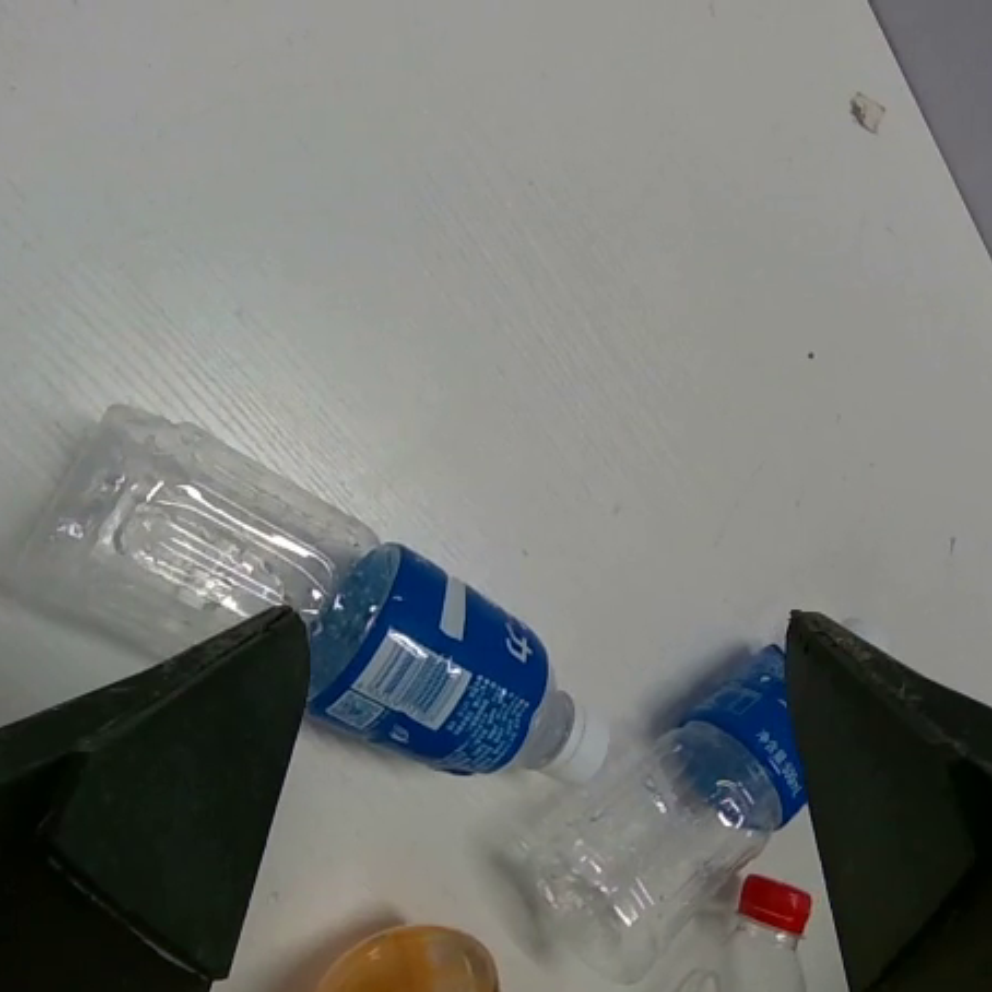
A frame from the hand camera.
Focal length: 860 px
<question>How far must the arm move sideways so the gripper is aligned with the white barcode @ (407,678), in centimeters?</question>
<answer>4.8 to the left</answer>
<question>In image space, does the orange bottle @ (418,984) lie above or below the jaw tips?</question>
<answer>below</answer>
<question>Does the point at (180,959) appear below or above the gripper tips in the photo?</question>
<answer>below</answer>
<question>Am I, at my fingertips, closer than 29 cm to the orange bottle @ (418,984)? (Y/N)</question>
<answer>Y</answer>
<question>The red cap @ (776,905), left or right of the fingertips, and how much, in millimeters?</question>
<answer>96 to the right</answer>
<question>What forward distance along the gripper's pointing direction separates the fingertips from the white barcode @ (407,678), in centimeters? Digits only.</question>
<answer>5.4</answer>
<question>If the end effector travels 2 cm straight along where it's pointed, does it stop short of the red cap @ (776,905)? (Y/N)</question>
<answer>Y</answer>
